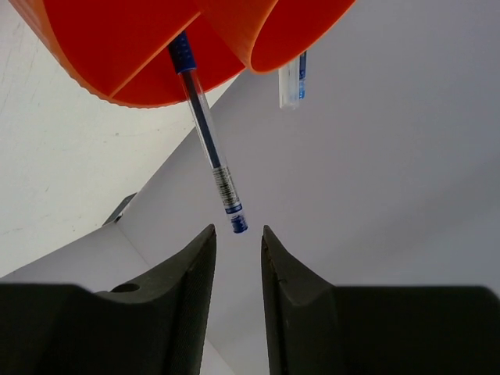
Prompt: Sideways move to line up with the round orange plastic organiser @ <110, 43>, please. (Unit: centimetres)
Response: 3.7 left

Prompt: How far is it, along the gripper's heading, from the fingertips to the round orange plastic organiser @ <110, 43>? (Unit: centimetres) Just the number.
Response: 1.3

